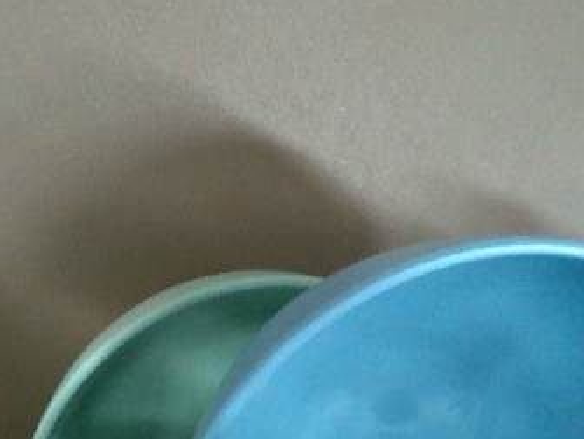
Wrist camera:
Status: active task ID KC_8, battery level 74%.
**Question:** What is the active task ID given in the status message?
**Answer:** KC_8

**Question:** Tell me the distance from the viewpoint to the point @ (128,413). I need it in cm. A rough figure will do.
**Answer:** 22 cm.

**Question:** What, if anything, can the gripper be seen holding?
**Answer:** Nothing visible; no gripper is in view

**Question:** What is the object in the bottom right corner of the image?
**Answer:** A blue bowl

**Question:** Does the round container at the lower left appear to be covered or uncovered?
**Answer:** Uncovered

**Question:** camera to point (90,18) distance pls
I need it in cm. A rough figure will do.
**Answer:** 20 cm.

